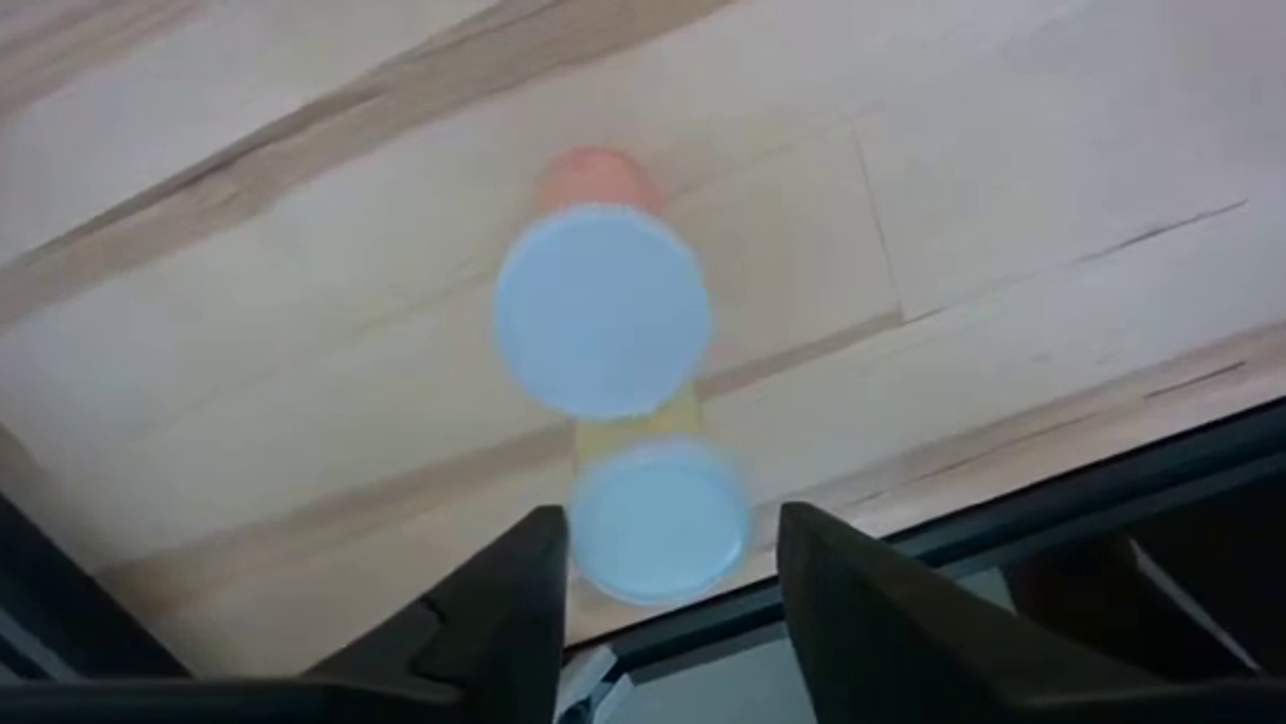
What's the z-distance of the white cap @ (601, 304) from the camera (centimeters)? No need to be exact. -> about 8 centimeters
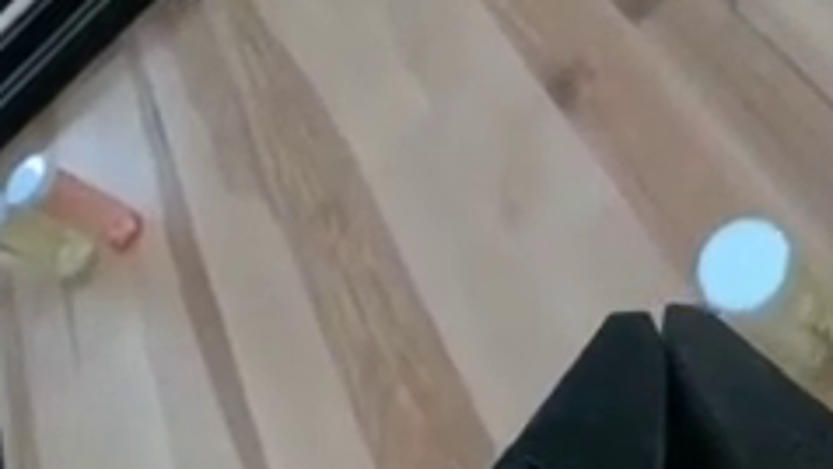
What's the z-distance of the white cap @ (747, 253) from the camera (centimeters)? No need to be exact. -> about 30 centimeters
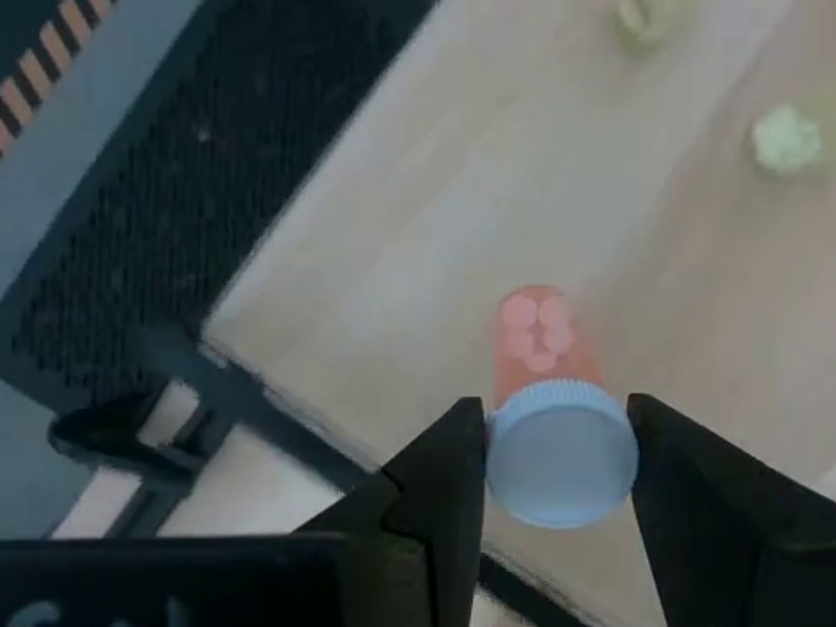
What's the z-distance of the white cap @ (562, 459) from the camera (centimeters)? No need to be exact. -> about 9 centimeters
